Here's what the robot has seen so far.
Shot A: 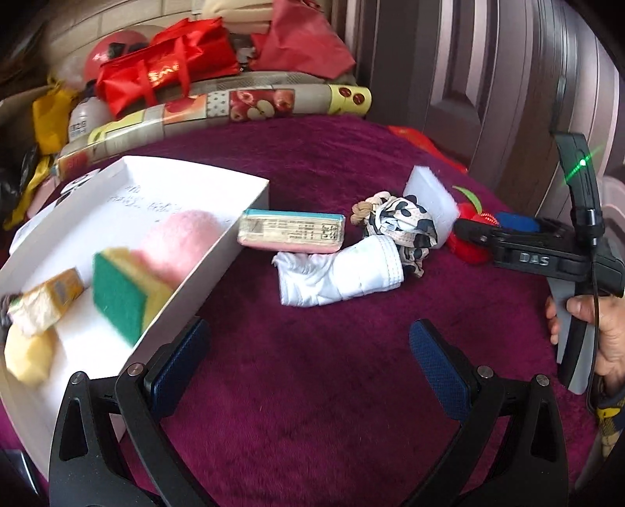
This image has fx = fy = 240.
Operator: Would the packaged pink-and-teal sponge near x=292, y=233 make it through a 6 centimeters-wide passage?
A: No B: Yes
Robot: B
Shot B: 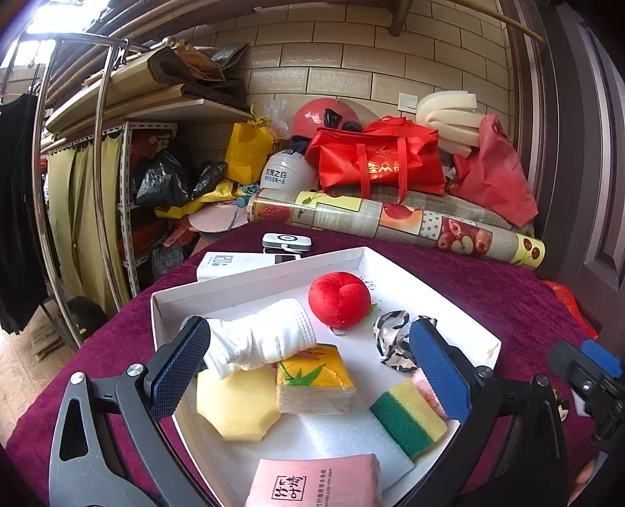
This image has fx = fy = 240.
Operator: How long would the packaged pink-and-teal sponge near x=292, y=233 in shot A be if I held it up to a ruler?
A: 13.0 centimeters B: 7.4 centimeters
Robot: B
